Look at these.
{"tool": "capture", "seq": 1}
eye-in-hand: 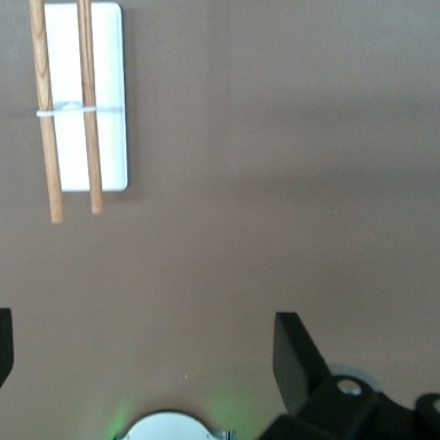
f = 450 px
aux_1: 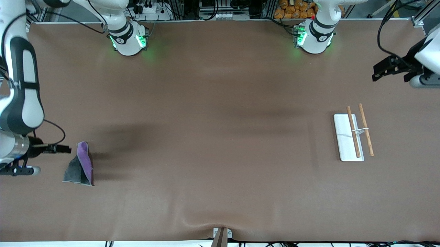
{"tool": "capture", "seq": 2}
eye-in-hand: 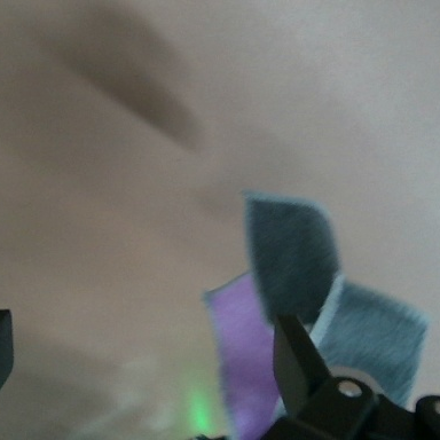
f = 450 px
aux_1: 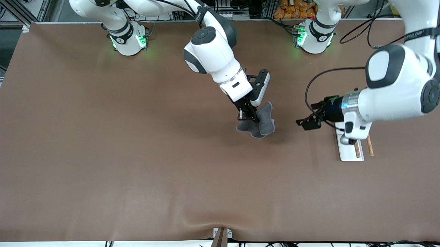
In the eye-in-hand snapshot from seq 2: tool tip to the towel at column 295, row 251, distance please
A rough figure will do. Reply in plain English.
The fingertips are 0.14 m from the towel at column 295, row 251.
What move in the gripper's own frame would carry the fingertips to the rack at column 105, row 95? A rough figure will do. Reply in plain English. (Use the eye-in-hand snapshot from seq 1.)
0.08 m to the left, 0.12 m up and 0.42 m forward.
